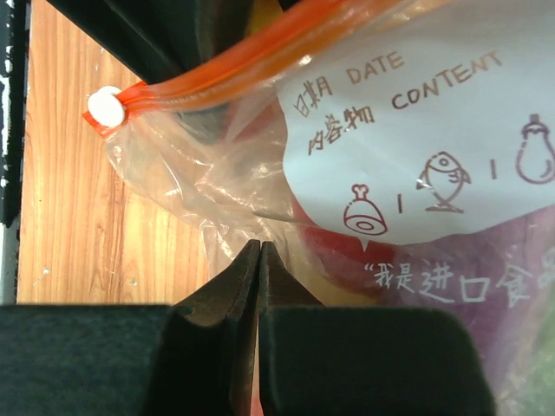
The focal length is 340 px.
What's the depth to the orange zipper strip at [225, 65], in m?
about 0.081 metres

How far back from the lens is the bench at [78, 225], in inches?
about 8.0 inches

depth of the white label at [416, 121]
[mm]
about 70 millimetres

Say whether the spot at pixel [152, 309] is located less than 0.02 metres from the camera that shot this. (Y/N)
N

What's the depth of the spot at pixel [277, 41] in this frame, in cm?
about 7.4 centimetres

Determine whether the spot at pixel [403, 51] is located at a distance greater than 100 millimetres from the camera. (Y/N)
N

